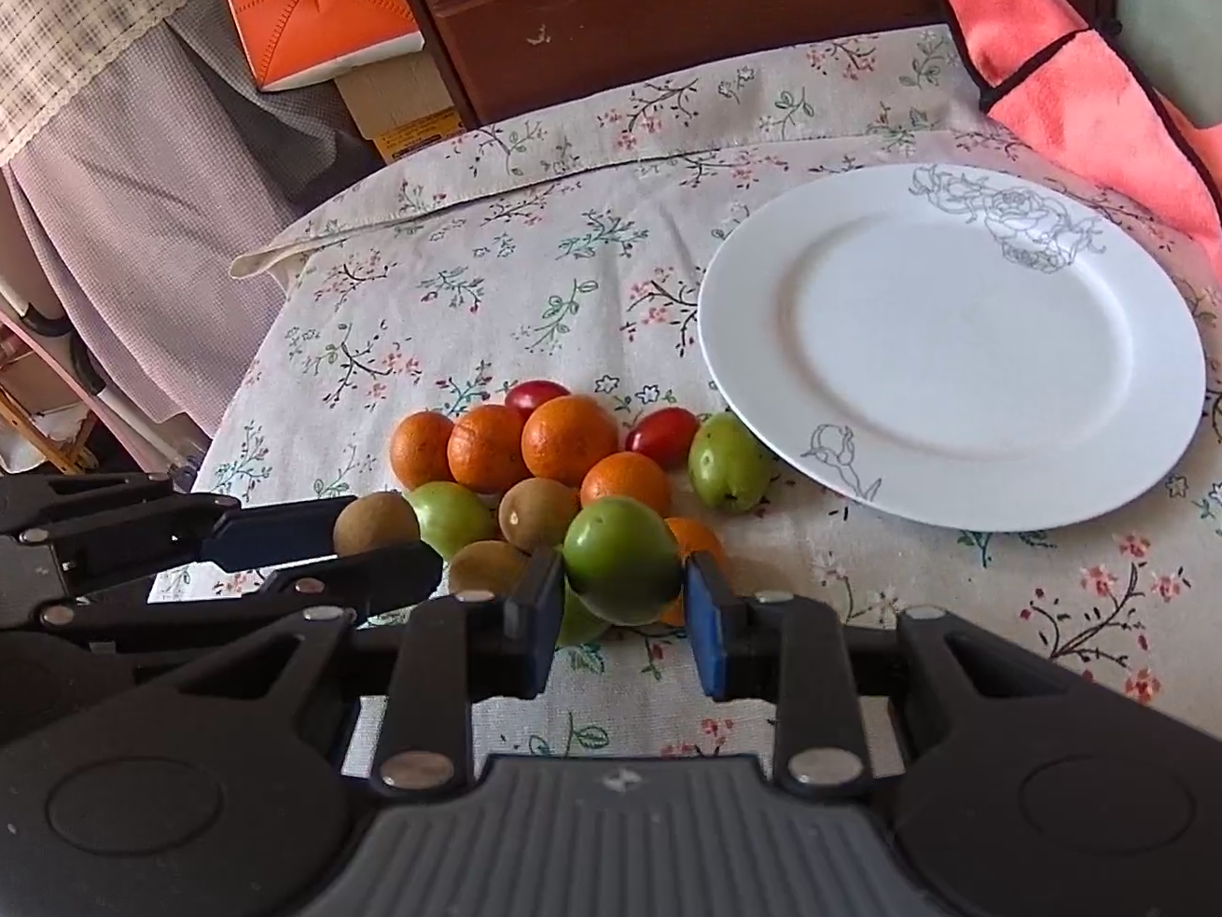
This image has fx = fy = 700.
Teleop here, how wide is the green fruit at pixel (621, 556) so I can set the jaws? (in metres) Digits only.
0.026
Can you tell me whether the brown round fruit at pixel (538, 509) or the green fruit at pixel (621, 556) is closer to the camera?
green fruit
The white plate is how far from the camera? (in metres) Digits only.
0.241
